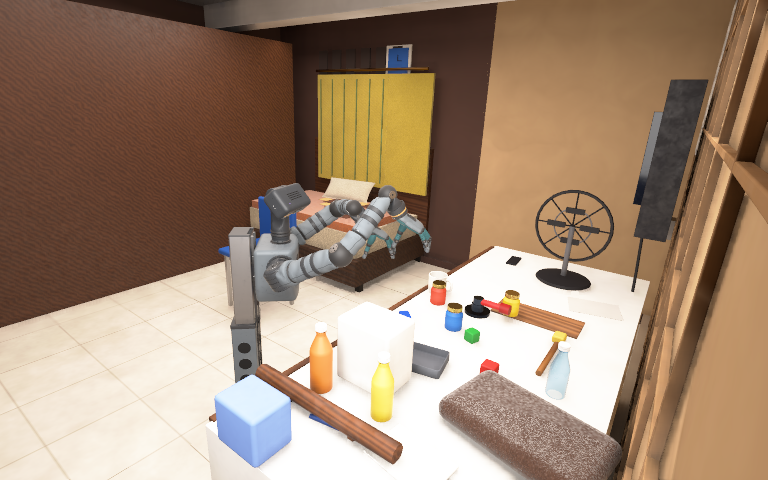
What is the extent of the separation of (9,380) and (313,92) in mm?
4132

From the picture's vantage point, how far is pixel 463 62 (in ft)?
13.165

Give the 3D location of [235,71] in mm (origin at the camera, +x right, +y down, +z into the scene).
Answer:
(-1515, -1719, 4173)

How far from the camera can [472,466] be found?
3.326ft

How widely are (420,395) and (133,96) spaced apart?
3.580 metres

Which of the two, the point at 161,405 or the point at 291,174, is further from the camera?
the point at 291,174

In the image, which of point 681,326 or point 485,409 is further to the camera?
point 485,409

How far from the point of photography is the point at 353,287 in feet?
13.247

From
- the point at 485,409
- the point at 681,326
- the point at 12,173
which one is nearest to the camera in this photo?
the point at 681,326

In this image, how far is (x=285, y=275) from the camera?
1.377m

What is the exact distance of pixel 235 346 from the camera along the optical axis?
163.2 centimetres

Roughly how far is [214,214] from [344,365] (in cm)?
353.0

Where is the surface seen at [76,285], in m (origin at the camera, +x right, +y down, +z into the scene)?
(-2.581, 0.382, 3.433)

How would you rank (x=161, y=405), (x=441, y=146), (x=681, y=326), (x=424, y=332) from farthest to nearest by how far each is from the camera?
(x=441, y=146) > (x=161, y=405) > (x=424, y=332) > (x=681, y=326)

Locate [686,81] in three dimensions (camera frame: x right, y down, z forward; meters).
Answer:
(1.173, -0.614, 1.585)

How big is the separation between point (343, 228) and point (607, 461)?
10.255ft

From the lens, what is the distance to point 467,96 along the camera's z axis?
4.066 m

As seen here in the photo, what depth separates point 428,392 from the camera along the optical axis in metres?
1.273

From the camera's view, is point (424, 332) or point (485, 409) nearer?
point (485, 409)

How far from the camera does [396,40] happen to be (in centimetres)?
439.1

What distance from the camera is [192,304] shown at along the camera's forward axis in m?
3.565

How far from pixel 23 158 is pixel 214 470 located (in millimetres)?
3098

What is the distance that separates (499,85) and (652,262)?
206.2 cm
